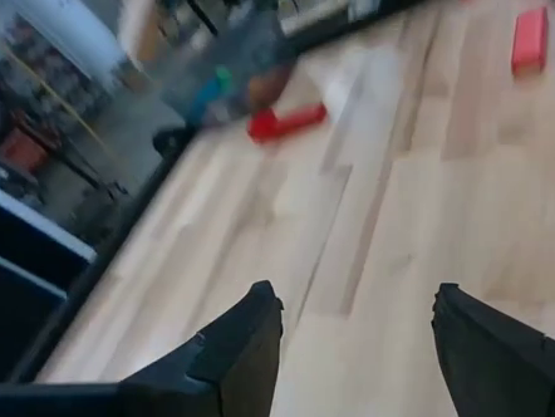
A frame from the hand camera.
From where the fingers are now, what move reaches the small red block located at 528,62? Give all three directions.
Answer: 15.6 cm to the right, 7.2 cm up, 25.7 cm forward.
